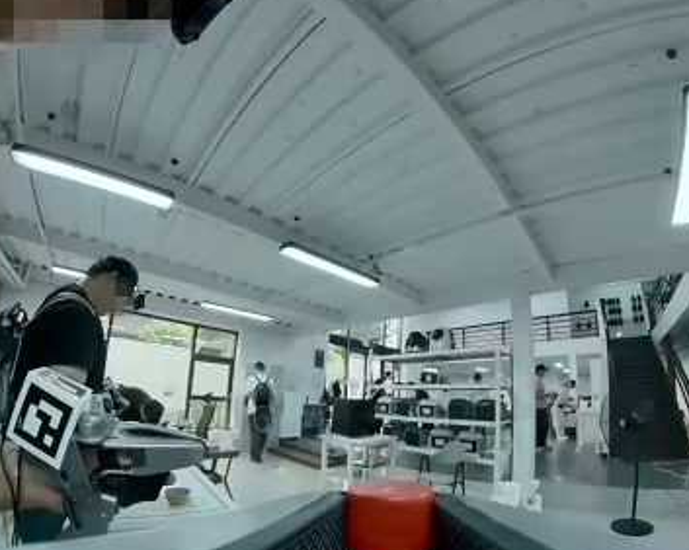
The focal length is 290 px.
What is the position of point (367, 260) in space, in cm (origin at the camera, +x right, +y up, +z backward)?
(29.6, 19.2, -387.9)

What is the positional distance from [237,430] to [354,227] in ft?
16.195

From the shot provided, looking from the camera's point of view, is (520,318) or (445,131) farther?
(520,318)

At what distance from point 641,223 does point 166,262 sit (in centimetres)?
594.5

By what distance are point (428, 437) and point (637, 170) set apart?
3634 millimetres

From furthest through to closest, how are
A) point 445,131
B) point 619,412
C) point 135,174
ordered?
point 619,412 → point 135,174 → point 445,131

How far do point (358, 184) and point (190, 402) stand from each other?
553.1 cm

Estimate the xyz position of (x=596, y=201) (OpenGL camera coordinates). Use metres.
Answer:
(2.133, 0.773, -2.121)

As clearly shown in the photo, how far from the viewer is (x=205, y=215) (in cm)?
280.5

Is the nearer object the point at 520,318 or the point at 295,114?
the point at 295,114

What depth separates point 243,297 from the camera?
16.616 feet

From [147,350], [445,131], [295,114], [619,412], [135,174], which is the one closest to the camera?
[445,131]

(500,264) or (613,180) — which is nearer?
(613,180)

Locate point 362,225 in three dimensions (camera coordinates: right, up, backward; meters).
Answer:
(0.177, 0.520, -3.176)

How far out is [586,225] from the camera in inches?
96.19

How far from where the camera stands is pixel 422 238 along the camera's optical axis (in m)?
3.220

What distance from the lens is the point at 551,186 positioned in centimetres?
214.3

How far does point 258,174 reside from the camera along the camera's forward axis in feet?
8.432

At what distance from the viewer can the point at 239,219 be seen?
2989mm

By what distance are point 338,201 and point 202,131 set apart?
1.270 metres

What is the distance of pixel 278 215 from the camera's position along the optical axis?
10.297 feet

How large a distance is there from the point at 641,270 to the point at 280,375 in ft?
20.695

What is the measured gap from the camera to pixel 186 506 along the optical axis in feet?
3.092
